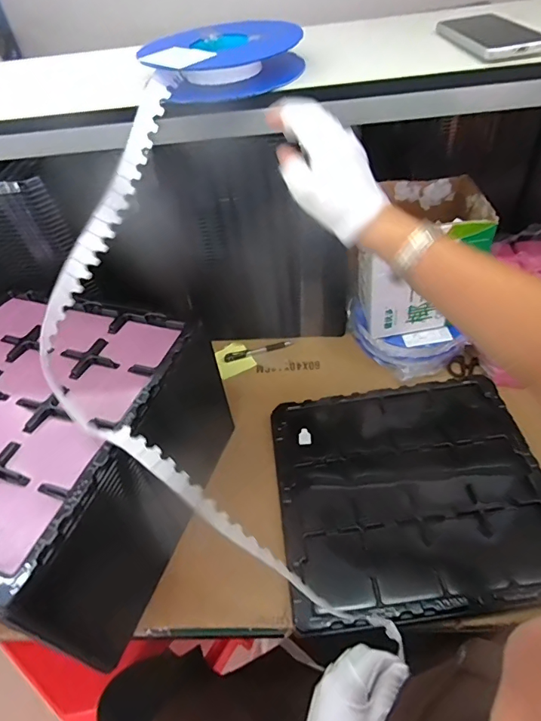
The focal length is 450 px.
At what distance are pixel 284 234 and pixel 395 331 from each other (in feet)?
0.837

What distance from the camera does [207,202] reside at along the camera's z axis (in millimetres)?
709

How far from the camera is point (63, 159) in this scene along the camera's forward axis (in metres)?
0.615

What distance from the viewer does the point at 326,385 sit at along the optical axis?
833 mm

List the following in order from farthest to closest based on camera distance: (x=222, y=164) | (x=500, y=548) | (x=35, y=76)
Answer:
(x=35, y=76) → (x=222, y=164) → (x=500, y=548)

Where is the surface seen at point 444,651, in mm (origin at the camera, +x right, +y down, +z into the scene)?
(209, 348, 551)

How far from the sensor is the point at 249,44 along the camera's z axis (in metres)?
0.549

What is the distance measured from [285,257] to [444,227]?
267 millimetres

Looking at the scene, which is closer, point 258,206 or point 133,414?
point 133,414

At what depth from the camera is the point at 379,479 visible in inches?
26.42

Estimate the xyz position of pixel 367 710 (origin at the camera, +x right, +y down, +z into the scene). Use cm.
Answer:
(9.0, 32.5, 43.0)

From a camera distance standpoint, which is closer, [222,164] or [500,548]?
[500,548]

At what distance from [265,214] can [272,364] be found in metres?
0.286

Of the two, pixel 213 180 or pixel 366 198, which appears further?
pixel 213 180

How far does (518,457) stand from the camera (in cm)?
66.0

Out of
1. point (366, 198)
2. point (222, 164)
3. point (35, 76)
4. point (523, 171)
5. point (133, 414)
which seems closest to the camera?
point (366, 198)

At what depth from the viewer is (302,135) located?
0.405 m

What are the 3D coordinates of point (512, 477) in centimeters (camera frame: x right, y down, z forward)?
(34.2, 16.5, 63.8)

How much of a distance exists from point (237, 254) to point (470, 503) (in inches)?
20.98

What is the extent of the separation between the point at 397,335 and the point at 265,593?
17.85 inches

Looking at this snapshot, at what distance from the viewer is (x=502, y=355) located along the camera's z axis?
39.8cm

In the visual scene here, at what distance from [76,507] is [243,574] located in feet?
0.846

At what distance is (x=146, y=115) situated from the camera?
0.536 metres
